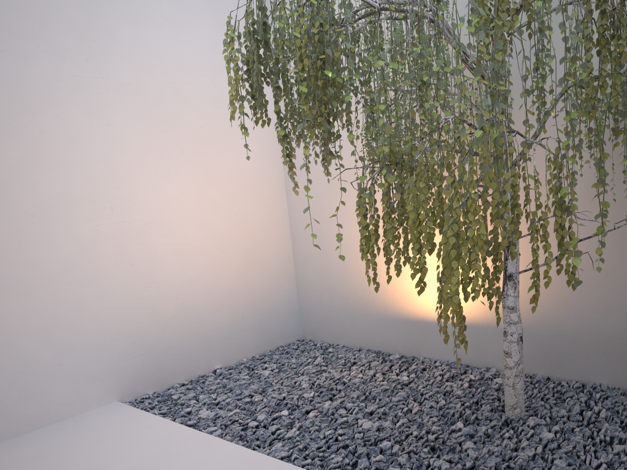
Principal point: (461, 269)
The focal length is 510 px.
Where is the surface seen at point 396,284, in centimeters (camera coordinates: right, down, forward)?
(-46, 11, 380)

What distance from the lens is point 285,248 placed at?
432 centimetres

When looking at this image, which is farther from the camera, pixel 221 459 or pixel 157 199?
pixel 157 199

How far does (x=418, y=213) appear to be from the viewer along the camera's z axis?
157cm

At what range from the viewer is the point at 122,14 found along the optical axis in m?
3.21

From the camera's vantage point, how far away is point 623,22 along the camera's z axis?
1.61 metres

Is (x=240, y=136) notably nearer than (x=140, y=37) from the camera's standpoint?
No

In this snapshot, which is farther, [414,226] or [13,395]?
[13,395]

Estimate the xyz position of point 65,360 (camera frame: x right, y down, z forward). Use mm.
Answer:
(-2316, 535, 3045)

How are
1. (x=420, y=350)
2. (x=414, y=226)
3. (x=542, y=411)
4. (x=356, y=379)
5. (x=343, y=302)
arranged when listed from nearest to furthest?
(x=414, y=226)
(x=542, y=411)
(x=356, y=379)
(x=420, y=350)
(x=343, y=302)

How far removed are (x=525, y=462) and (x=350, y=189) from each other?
2.45 meters

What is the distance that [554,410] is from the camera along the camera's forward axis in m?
2.75

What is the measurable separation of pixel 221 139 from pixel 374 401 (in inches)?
89.7

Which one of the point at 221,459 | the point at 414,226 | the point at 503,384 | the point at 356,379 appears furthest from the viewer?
the point at 356,379

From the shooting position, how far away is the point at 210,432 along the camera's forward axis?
2.80 meters

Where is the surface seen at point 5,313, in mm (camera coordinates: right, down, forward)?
(-2463, 239, 2807)

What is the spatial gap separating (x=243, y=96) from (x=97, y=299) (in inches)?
81.5

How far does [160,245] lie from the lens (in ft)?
11.4

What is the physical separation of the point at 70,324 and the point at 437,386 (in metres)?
2.23

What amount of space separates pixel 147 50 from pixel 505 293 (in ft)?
9.36

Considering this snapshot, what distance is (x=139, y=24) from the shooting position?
3300 mm

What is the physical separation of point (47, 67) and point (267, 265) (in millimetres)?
1868

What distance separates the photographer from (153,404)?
128 inches
